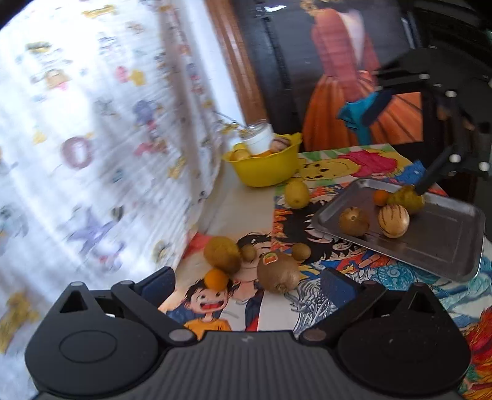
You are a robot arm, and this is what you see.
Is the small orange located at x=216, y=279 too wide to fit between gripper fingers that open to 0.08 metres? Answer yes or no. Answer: no
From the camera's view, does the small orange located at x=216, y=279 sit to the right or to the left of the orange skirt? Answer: left
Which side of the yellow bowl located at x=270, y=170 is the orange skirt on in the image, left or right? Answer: right
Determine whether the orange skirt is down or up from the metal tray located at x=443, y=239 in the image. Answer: up
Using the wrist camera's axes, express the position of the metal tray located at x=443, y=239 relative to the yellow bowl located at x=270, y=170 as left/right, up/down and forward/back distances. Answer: right 0.247 metres, then down 0.143 metres, then back 0.280 metres
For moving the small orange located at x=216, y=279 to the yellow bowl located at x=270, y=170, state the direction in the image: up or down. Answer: up
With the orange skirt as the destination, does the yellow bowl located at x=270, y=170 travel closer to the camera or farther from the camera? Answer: farther
